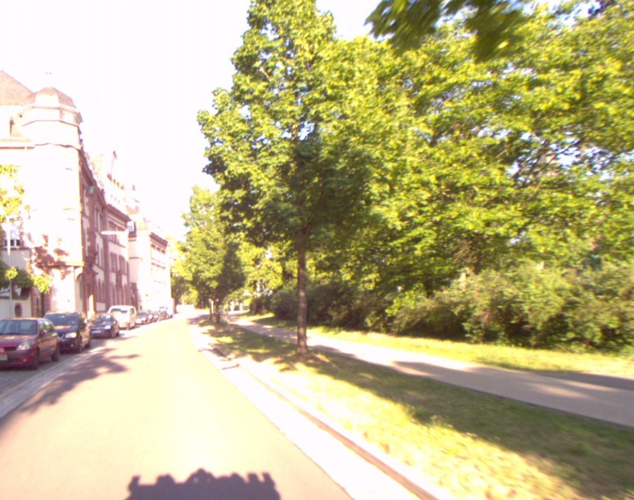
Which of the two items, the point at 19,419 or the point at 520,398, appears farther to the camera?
the point at 520,398

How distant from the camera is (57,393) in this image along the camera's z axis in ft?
29.5

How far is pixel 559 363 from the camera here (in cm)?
1254

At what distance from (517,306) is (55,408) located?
1051 centimetres

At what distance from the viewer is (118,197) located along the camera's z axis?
68944mm

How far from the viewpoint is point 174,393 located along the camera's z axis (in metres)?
9.10

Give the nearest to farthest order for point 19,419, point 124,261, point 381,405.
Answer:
point 19,419 → point 381,405 → point 124,261

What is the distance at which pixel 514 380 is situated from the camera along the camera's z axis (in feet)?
34.4

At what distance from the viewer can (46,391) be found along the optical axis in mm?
9243

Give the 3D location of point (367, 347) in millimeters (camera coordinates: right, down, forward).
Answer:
(1362, 3097, 17184)

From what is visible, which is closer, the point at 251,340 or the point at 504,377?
the point at 504,377

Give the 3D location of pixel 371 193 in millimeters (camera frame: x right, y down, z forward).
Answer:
(871, -1078, 11065)

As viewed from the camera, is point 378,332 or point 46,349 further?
point 378,332

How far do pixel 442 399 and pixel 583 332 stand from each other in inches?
209

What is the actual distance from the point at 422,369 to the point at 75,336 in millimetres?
11617

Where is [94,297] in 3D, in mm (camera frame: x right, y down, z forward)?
(-20184, 4043, 43448)

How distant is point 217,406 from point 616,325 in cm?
820

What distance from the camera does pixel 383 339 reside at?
19.9 metres

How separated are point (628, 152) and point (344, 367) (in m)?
7.97

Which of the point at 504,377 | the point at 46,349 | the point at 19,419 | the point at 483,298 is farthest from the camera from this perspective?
the point at 483,298

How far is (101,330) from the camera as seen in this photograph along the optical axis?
26.3 m

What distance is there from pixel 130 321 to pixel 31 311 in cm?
953

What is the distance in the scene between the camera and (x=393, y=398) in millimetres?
8728
